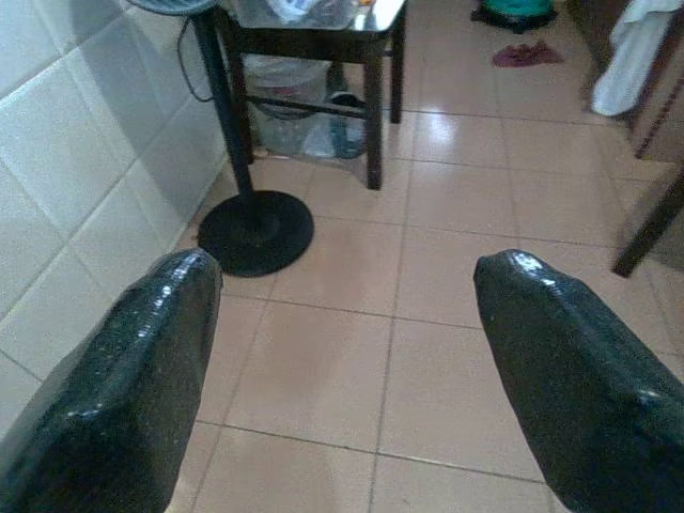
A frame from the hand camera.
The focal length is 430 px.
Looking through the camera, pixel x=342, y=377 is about 822mm away.
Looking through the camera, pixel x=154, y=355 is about 63mm away.
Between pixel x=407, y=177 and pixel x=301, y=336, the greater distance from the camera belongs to pixel x=407, y=177.
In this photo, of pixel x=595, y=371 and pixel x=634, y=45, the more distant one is pixel x=634, y=45.
